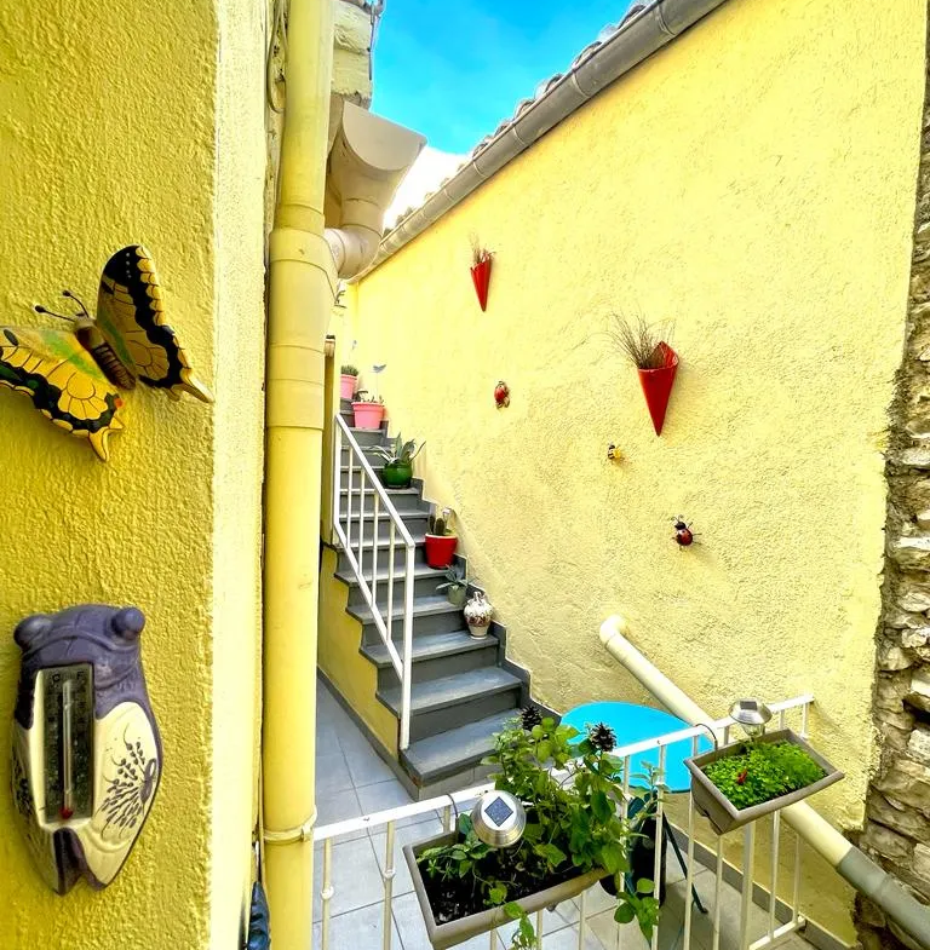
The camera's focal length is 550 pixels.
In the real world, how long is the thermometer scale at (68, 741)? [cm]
14.9cm
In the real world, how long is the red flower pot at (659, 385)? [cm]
31.4cm
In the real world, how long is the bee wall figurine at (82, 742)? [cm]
28.4cm
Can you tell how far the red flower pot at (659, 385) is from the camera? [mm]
1890mm
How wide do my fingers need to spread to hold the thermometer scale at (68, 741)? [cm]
4.7cm
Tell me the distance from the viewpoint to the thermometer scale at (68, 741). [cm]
53.5cm
